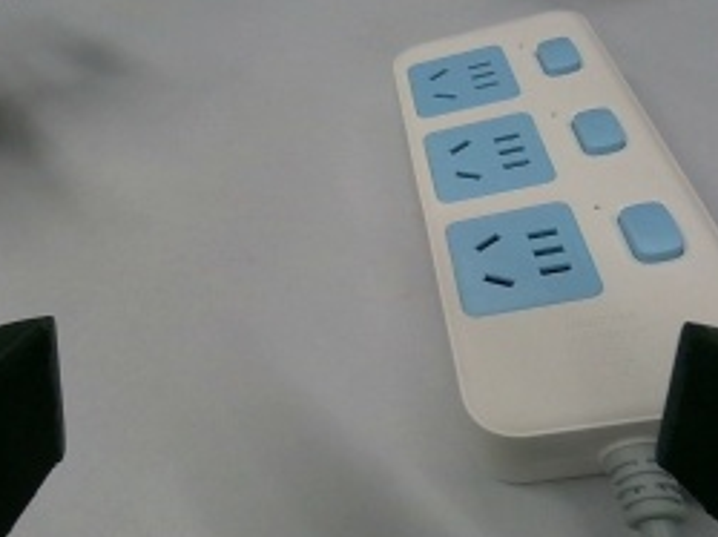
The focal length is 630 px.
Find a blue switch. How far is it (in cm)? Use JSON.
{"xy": [644, 219], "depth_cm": 16.0}
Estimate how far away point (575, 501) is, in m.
0.152
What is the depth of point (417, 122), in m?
0.212
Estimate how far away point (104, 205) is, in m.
0.286
